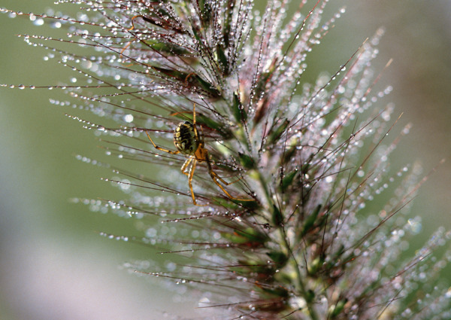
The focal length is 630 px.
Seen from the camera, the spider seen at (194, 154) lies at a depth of 0.08 m.
